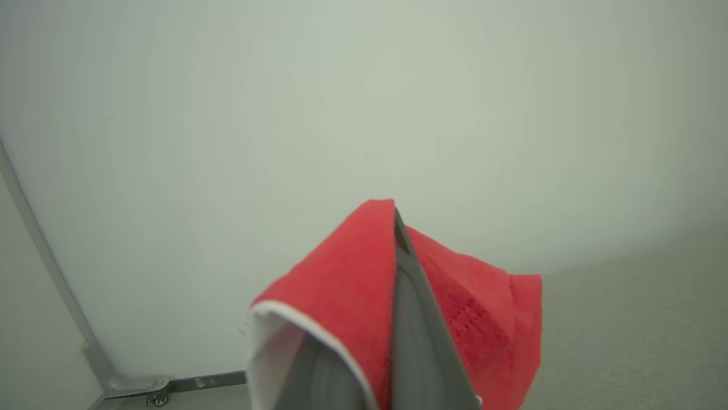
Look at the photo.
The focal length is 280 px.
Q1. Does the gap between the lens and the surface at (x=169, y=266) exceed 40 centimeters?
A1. Yes.

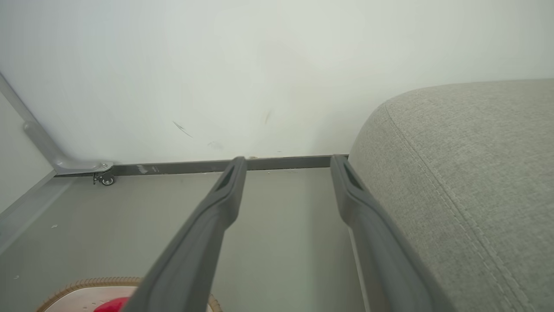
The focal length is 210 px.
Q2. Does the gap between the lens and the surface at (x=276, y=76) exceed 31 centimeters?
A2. Yes.

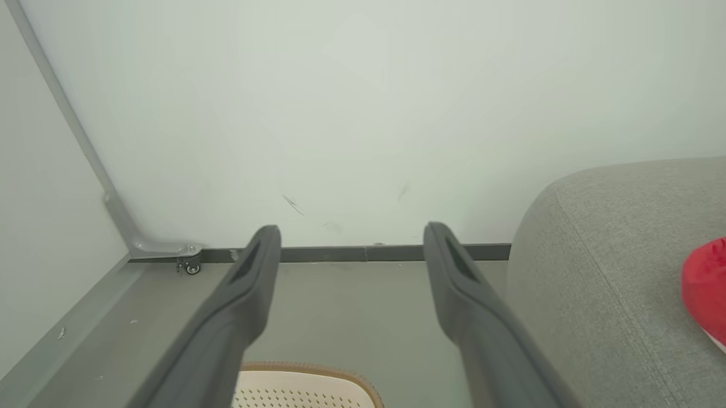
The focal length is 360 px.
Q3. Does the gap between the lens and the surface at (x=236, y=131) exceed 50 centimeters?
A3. Yes.

